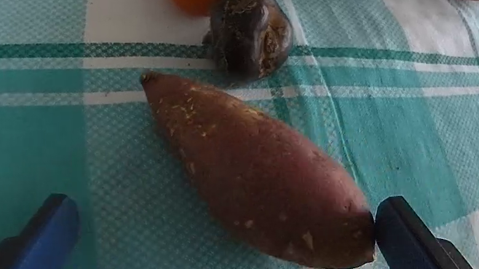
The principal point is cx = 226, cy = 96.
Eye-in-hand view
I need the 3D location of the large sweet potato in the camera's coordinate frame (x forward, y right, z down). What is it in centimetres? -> (11.0, 0.9, 2.5)
